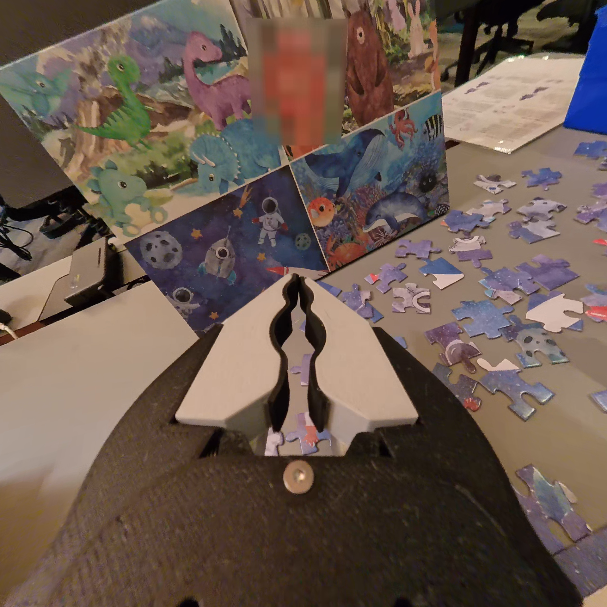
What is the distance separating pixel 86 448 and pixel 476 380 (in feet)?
1.05

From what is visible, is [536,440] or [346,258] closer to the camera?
[536,440]

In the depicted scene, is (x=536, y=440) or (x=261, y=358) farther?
(x=536, y=440)

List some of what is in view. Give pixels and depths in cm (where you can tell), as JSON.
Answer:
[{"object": "picture box", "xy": [229, 164], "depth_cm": 20.3}, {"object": "grey table", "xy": [493, 443]}, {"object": "blue bin", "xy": [591, 82], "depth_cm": 27.8}]

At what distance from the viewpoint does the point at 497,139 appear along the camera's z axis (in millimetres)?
338

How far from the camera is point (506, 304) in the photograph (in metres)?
0.20

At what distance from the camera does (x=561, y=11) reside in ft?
4.45

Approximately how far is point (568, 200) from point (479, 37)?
301.8 cm

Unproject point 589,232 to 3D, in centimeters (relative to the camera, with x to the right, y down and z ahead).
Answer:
(25.1, -6.2, 22.3)

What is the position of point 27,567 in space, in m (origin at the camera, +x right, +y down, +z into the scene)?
(-0.191, 0.183, 0.177)

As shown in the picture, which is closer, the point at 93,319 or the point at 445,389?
the point at 445,389

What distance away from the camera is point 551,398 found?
16.0cm

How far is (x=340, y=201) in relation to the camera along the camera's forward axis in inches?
9.53

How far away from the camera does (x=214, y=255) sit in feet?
0.75

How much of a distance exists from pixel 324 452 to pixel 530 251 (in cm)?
24.5

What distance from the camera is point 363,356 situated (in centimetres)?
8.3

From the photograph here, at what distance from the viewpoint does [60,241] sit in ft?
7.57

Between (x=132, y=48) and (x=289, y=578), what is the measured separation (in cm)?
26.0
